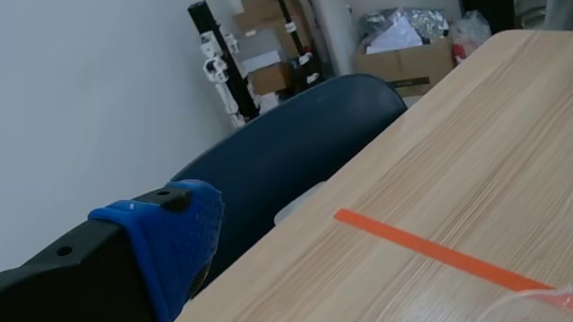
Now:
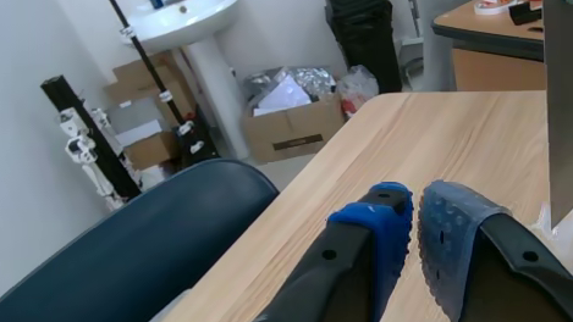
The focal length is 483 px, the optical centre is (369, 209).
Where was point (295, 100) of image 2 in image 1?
[407, 41]
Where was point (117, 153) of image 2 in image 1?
[243, 77]
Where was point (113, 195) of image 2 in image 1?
[237, 114]
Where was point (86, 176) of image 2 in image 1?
[217, 94]
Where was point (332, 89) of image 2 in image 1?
[445, 33]
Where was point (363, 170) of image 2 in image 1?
[485, 94]
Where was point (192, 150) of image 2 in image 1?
[308, 80]
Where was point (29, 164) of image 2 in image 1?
[171, 80]
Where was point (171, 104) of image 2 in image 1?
[294, 35]
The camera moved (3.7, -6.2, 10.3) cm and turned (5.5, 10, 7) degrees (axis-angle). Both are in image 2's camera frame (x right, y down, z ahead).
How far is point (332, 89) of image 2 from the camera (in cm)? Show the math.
Same point in image 1: (445, 33)
Lens distortion: small
With the camera's turn undone = (445, 33) rotated by (-5.5, -10, -7) degrees = (341, 83)
Disparity in x = 341 - 332 = 9 px, too small to triangulate
Depth ≈ 228.1 cm
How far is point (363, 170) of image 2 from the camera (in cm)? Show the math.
Same point in image 1: (485, 94)
Lens distortion: small
With the camera's turn undone = (485, 94) rotated by (-5.5, -10, -7) degrees = (386, 137)
Disparity in y = 137 - 170 = -33 px
Pixels from centre = 137 - 209 = -72 px
Depth = (focal length · move down - pixels from centre · move ahead) / disparity = (483 · (-6.2) - (-72) · 10.3) / (-33) = (-2994.6 - (-741.6)) / (-33) = -2253 / (-33) = 68.3 cm
